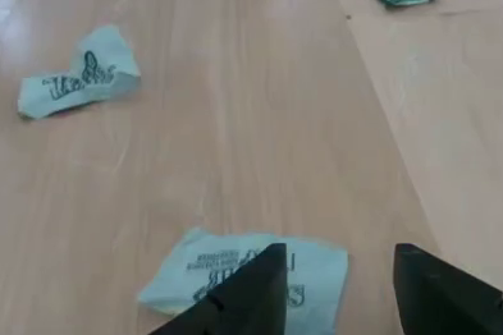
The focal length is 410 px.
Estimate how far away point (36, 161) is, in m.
0.163
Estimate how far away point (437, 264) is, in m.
0.091
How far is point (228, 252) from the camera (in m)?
0.133
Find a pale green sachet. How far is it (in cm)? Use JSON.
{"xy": [101, 77], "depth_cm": 18.7}
